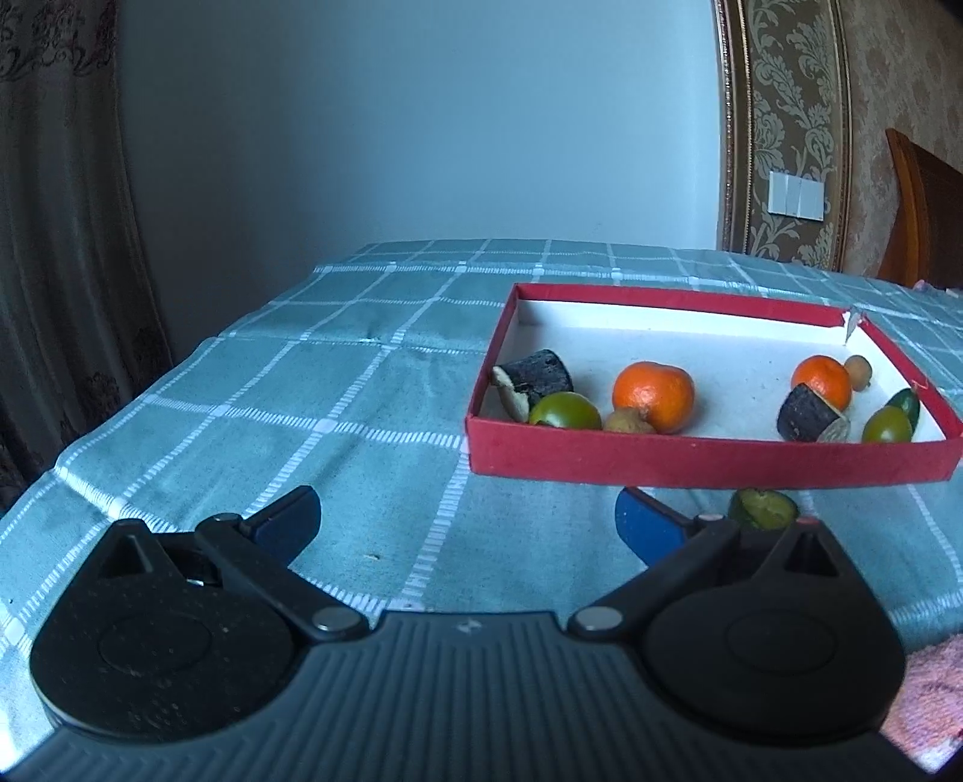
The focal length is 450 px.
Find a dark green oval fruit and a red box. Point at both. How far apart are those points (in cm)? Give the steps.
Dark green oval fruit: pixel (566, 408), depth ≈ 20.6 cm
Red box: pixel (744, 346), depth ≈ 30.8 cm
Gap in the image plane ≈ 17.8 cm
Depth gap = 30.8 - 20.6 = 10.2 cm
Straight-line distance = sqrt(gap in the image plane^2 + depth gap^2) = sqrt(17.8^2 + 10.2^2) = 20.5 cm
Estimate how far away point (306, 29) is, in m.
0.62
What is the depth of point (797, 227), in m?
0.74
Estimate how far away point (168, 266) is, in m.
0.81
